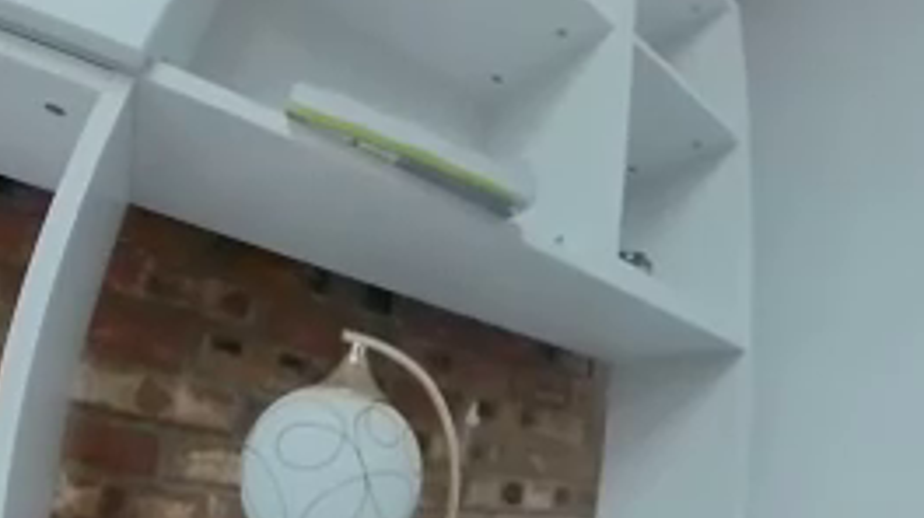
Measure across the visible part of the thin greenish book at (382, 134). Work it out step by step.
Physical span ≈ 18.1 cm
Edges: (288, 93), (528, 199)
Apparent span = √((528 − 288)² + (199 − 93)²) = 262 px
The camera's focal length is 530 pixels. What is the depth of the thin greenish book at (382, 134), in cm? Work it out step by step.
Distance = focal length × physical span ÷ apparent span = 530 × 18.1 ÷ 262 = 36.6 cm
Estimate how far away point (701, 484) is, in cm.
65.0
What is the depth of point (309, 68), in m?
0.566
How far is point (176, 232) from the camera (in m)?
0.510
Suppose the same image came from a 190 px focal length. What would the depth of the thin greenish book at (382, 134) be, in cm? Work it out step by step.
Distance = focal length × physical span ÷ apparent span = 190 × 18.1 ÷ 262 = 13.1 cm
